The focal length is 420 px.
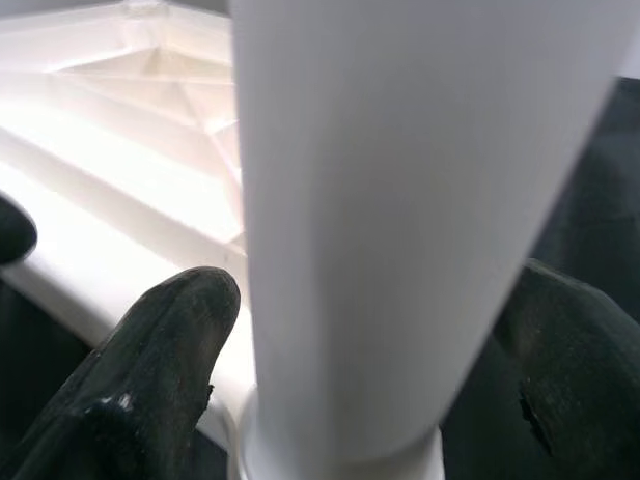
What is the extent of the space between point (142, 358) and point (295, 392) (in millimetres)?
25

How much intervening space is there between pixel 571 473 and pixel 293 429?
4.6 centimetres

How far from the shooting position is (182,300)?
0.076 meters

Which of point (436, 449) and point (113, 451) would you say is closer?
point (113, 451)

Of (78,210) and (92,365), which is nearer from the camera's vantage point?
(92,365)

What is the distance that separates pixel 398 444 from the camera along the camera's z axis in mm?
77

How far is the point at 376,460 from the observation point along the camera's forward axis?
0.257 feet

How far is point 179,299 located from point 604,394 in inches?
2.75

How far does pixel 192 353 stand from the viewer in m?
0.072

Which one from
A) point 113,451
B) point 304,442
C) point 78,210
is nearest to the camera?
point 113,451

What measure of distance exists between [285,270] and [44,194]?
0.169m

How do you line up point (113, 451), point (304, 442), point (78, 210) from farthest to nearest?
1. point (78, 210)
2. point (304, 442)
3. point (113, 451)

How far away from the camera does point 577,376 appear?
0.066 meters

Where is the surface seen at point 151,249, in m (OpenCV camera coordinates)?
(-0.063, 0.004, 0.158)

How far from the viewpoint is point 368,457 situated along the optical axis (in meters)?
0.077

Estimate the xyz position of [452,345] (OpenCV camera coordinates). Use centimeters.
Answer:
(2.0, 1.6, 6.3)

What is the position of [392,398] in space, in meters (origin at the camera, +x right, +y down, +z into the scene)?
(0.012, 0.025, 0.067)

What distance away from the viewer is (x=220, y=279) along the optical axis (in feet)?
0.305

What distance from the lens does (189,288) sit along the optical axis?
81 millimetres

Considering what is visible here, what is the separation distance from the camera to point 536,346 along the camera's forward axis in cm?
7.4

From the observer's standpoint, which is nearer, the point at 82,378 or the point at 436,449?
the point at 82,378

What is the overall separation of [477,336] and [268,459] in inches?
2.10
